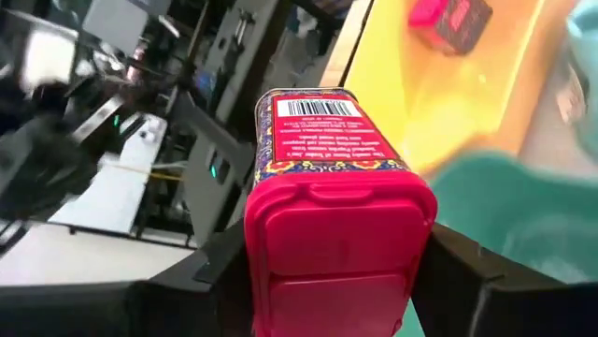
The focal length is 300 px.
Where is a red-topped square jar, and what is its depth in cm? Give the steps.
Pixel: (338, 202)
Edge pixels: (245, 212), (436, 212)
Apparent size = 436 − 245 = 191 px
Real size ≈ 4.6 cm
Depth = focal length × real size / apparent size = 300 × 4.6 / 191 = 7.2 cm
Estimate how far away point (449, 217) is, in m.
0.235
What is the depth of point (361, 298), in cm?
8.3
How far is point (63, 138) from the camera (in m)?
0.239
